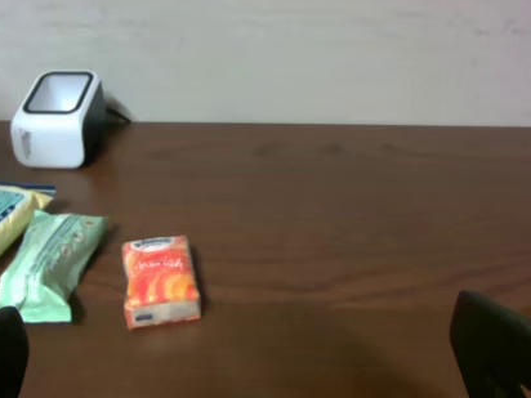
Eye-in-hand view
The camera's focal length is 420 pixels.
Q1. If something is placed just left of the pale green pouch in the picture, is it on the side of the pale green pouch that faces the packet near (161, 290)?
A1. no

Q2. If the frame were rotated by one half-turn, where would the packet near (161, 290) sit relative to the pale green pouch, left or right?
A2. left

